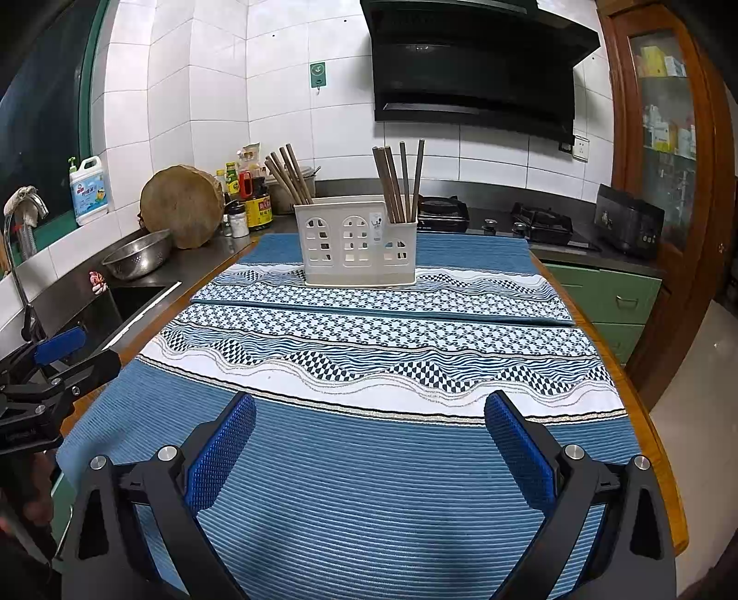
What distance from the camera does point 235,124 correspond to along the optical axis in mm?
969

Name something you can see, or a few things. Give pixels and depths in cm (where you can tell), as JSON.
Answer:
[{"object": "round wooden board", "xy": [183, 205], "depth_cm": 75.2}, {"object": "gas hob", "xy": [540, 225], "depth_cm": 88.2}, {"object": "blue patterned cloth", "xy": [369, 471], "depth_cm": 21.2}, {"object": "black appliance", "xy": [629, 225]}, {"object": "white plastic utensil holder", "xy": [360, 245], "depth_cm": 43.9}, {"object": "steel bowl", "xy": [139, 260], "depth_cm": 63.8}]

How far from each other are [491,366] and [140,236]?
3.944ft

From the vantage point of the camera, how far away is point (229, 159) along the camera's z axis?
0.996 m

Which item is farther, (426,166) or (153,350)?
(426,166)

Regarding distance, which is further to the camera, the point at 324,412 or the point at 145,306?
the point at 145,306

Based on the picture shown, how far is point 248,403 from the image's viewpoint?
10.2cm

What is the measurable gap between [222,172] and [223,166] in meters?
0.144

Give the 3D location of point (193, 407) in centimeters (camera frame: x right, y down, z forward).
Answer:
(-19.8, 10.6, 26.6)

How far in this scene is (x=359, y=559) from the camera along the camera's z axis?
0.146 metres

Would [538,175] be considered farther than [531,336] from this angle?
Yes

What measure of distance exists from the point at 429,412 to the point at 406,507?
0.330 feet

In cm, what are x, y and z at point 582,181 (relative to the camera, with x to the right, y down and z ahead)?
(104.5, -64.8, 97.6)

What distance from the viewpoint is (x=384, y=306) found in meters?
0.419

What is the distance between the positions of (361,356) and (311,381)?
0.221 feet

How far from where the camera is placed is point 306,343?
36.1 cm

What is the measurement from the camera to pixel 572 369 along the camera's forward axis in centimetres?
28.4

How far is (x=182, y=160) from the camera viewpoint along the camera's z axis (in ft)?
2.594
